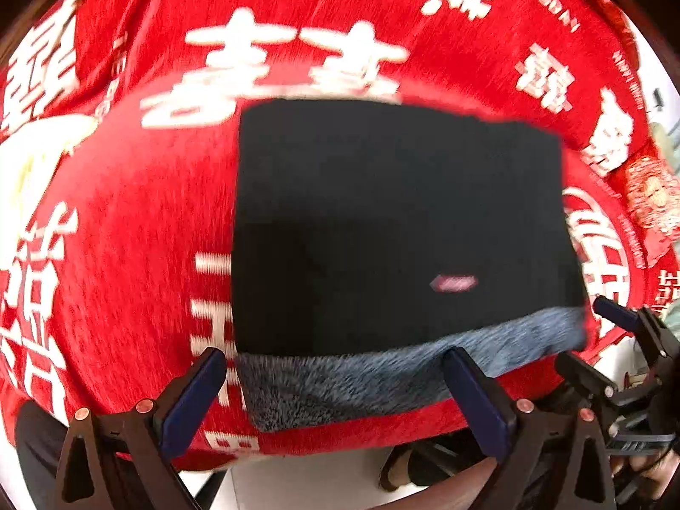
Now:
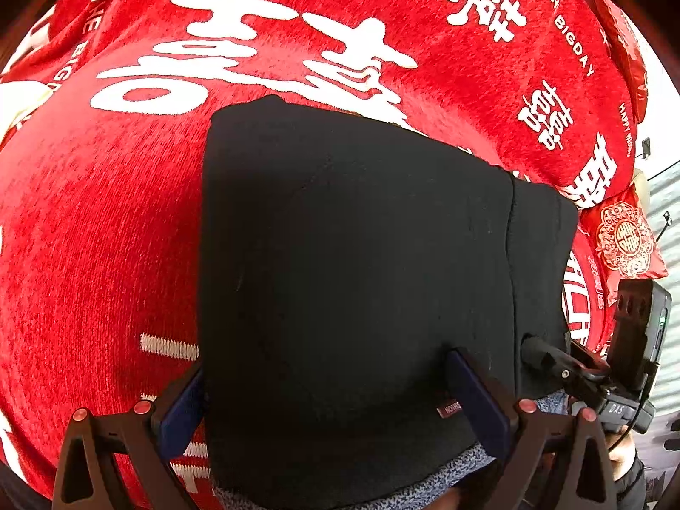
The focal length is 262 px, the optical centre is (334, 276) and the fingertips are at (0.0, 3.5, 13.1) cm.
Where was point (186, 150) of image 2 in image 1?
[223, 150]
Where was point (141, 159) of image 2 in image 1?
[186, 162]
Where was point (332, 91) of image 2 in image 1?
[335, 90]
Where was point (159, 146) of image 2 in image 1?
[200, 150]
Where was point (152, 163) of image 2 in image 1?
[195, 164]
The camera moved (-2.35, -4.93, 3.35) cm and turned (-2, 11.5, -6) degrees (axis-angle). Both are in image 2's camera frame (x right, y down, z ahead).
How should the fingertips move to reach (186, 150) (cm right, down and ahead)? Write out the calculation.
Same point in image 1: (223, 150)
Lens distortion: too large to triangulate
Depth ≈ 12.7 cm
Right of the camera ≈ -8.9 cm
Down from the camera ≈ -7.6 cm
Offset = (right, down, depth) − fingertips = (-8.9, -7.6, 12.7) − (0.0, 3.5, 13.1) = (-8.9, -11.1, -0.4) cm
Between the fingers? no
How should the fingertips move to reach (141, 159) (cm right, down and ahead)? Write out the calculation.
Same point in image 1: (186, 162)
Lens distortion: too large to triangulate
Depth ≈ 11.3 cm
Right of the camera ≈ -11.5 cm
Down from the camera ≈ -7.0 cm
Offset = (right, down, depth) − fingertips = (-11.5, -7.0, 11.3) − (0.0, 3.5, 13.1) = (-11.5, -10.5, -1.8) cm
Between the fingers? no
